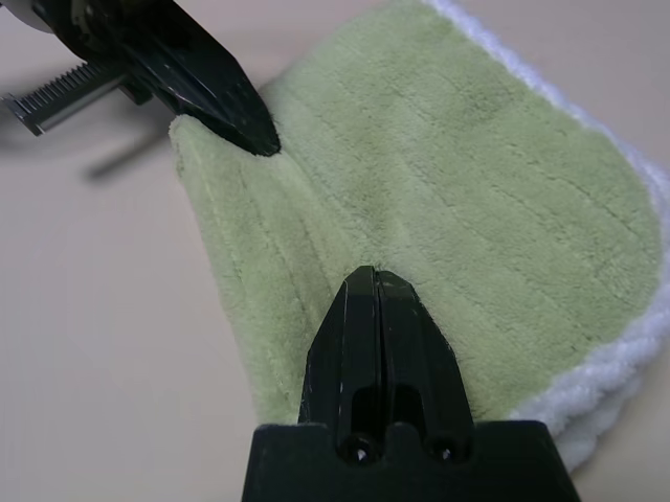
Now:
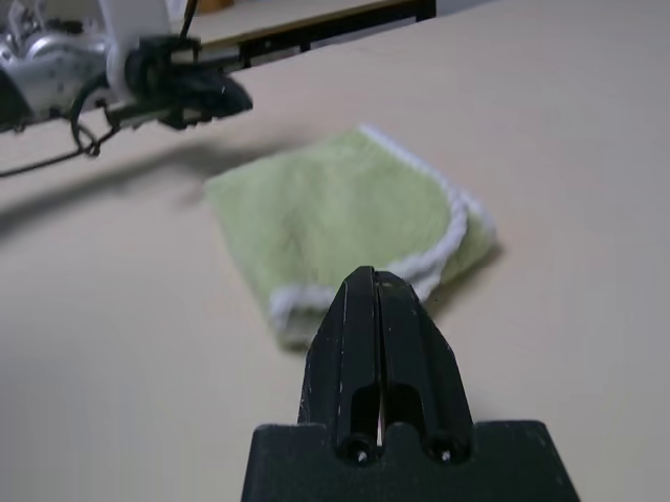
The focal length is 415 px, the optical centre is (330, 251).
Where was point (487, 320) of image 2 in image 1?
out of view
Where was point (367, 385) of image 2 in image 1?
on the gripper
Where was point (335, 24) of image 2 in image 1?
out of view
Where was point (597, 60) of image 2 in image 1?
out of view
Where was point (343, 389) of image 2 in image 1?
on the gripper
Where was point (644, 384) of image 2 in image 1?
out of view
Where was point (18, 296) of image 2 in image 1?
out of view
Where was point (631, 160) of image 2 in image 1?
out of view
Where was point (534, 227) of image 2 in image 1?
out of view
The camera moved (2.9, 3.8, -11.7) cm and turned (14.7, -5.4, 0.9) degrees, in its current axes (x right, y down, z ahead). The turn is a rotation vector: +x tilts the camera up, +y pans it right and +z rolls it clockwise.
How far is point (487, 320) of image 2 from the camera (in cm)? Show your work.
Same point in image 1: out of view, so can't triangulate
Depth by eye ≈ 18.6 cm
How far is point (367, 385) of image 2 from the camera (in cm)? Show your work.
Same point in image 1: it moves with the camera, so can't triangulate
Depth by eye ≈ 7.8 cm
